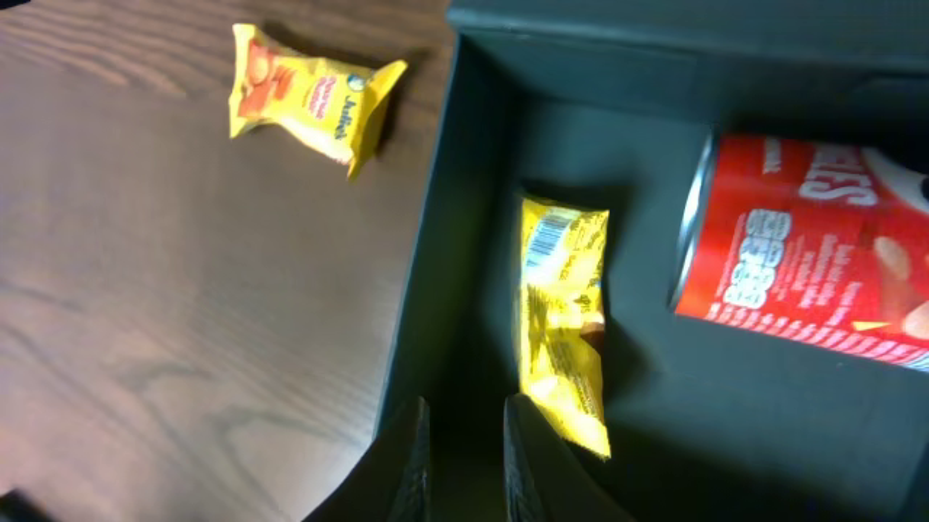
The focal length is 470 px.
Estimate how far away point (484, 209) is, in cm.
21.9
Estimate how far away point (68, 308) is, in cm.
38.2
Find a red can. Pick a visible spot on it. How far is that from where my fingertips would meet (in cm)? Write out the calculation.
Where the fingertips would meet: pixel (459, 431), depth ≈ 9.5 cm
Red can: pixel (813, 239), depth ≈ 12.9 cm
Ahead = object depth - fingertip depth = 12.9 - 9.5 = 3.4 cm
Right of the fingertips ≈ 9.8 cm
Down from the fingertips ≈ -4.0 cm
Straight-line distance = √(ahead² + right² + down²) = √(3.4² + 9.8² + (-4.0)²) = 11.1 cm
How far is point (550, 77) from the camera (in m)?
0.184
